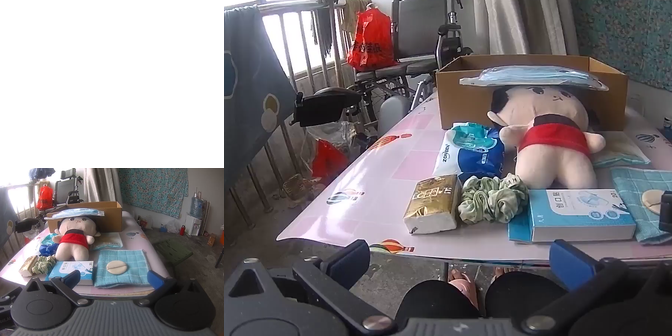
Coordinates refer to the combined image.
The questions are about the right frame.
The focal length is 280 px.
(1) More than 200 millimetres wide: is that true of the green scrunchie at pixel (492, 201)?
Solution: no
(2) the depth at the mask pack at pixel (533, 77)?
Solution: approx. 38.7 centimetres
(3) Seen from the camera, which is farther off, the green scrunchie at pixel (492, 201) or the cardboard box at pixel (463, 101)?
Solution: the cardboard box
